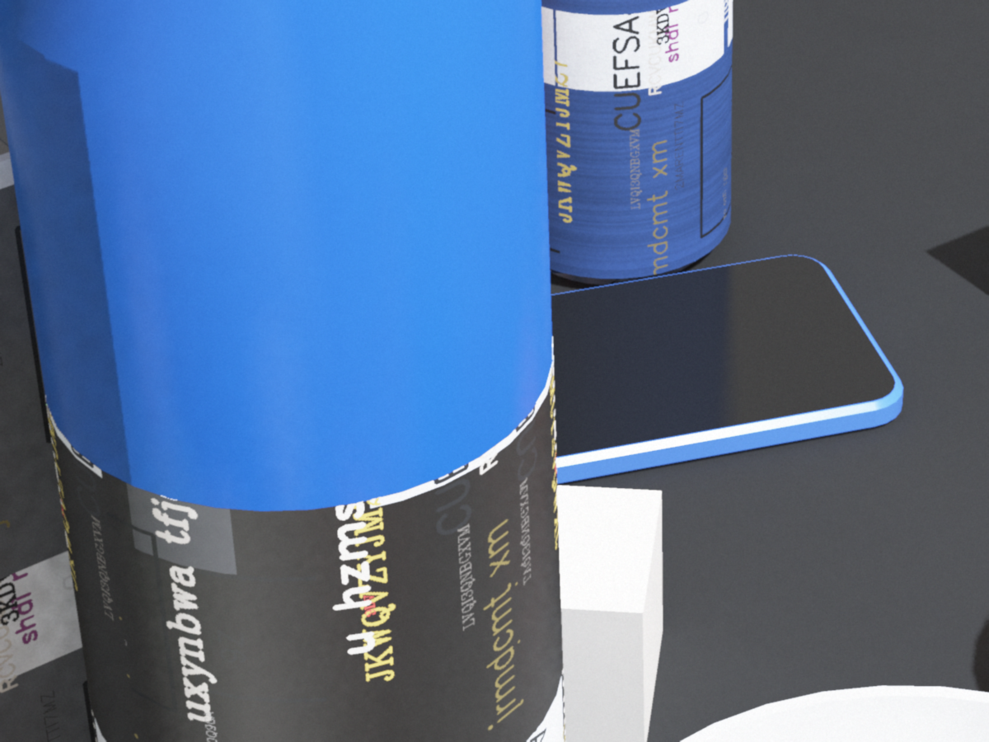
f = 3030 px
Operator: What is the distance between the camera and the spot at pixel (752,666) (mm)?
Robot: 691 millimeters
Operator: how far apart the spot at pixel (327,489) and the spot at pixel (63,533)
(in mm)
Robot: 85 millimeters
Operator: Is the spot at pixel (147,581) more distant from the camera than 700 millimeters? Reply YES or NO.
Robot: NO
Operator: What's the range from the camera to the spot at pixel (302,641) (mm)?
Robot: 504 millimeters
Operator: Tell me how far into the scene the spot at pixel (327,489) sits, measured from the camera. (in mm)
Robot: 486 millimeters
